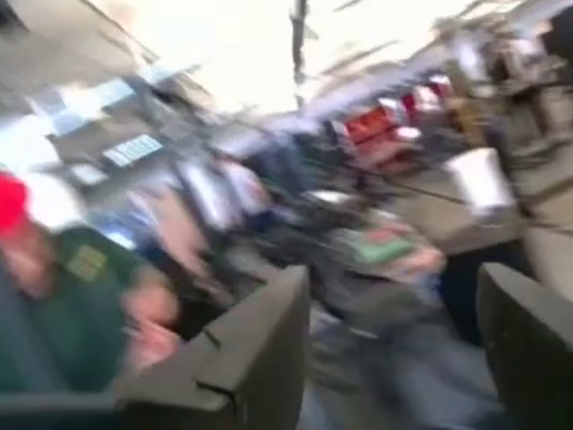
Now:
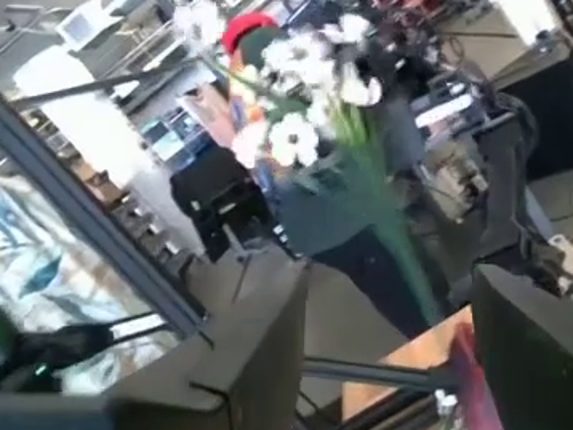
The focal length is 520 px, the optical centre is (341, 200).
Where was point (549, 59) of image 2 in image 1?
[496, 236]
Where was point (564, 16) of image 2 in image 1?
[512, 197]
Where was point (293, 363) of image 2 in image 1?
on the gripper
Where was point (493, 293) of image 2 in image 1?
on the gripper
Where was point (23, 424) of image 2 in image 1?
on the gripper
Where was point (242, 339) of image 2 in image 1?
on the gripper
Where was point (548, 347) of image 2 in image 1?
on the gripper
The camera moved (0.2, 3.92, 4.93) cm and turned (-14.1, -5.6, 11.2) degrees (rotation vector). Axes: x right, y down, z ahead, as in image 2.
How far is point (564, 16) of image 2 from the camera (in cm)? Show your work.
Match in image 1: (512, 197)
Lens distortion: small
With the camera's turn undone = (512, 197) rotated by (14.1, 5.6, -11.2) degrees = (562, 22)
Shift in y = 22 − 16 = 6 px, too small to triangulate
Depth ≈ 407.6 cm
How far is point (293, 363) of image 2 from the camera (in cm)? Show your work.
Match in image 1: it moves with the camera, so can't triangulate
Depth ≈ 8.8 cm
